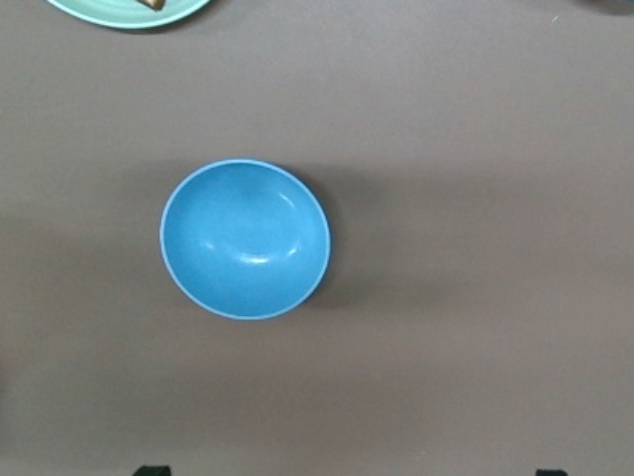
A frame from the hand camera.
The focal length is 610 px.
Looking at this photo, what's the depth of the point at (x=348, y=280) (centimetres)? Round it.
~56 centimetres
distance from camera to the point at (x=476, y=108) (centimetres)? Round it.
~51 centimetres
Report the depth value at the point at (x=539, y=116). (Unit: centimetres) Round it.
~51 centimetres
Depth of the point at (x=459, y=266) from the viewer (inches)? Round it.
~22 inches
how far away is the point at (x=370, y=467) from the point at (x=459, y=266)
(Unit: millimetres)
~229 millimetres
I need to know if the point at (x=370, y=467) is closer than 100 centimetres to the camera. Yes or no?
yes
